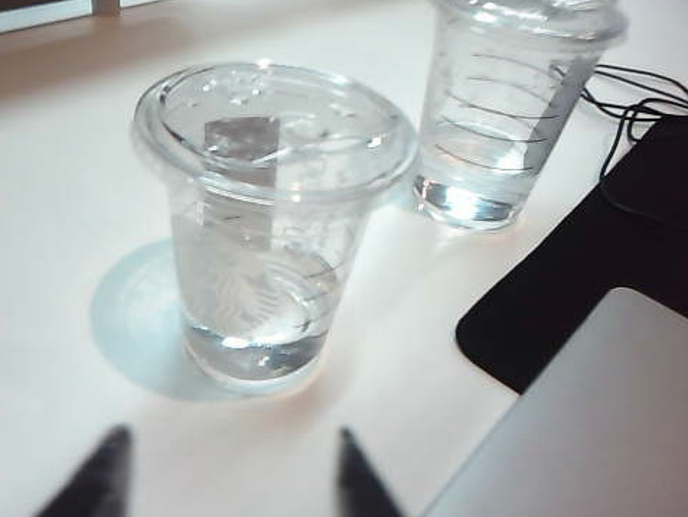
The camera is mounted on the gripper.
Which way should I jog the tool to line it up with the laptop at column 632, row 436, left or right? right
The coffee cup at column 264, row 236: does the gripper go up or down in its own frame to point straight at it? down
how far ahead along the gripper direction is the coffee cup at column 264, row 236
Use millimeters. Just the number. 116
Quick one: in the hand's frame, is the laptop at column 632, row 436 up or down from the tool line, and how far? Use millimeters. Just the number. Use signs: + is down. 110
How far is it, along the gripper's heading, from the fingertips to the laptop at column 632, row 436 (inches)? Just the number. 3.9
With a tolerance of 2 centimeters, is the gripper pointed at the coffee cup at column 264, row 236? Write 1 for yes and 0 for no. 0
